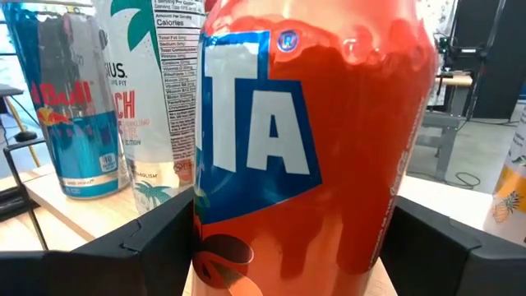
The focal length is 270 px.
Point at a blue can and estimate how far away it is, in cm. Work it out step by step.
Location: (78, 115)
Edges: (49, 16), (107, 195)
Span in pixels = sqrt((107 - 49)^2 + (195 - 16)^2) = 188 px
Real span ≈ 12.3 cm
Distance from the camera = focal length * real span / span in pixels = 270 * 12.3 / 188 = 17.7 cm
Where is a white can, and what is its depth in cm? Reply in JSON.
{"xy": [152, 98], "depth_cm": 13.7}
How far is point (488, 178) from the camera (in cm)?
230.1
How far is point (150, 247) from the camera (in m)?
0.063
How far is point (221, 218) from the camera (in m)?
0.069
